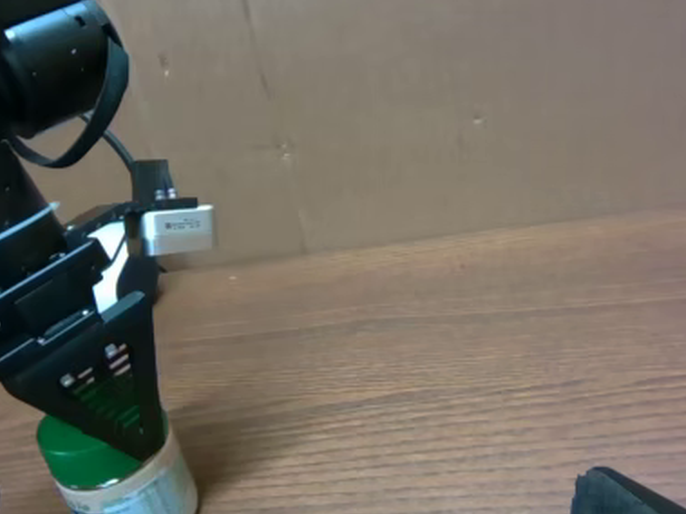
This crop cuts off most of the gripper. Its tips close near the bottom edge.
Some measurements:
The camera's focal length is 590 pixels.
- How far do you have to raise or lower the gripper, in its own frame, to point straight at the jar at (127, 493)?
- 15.3 cm down
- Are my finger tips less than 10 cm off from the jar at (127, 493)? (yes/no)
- no
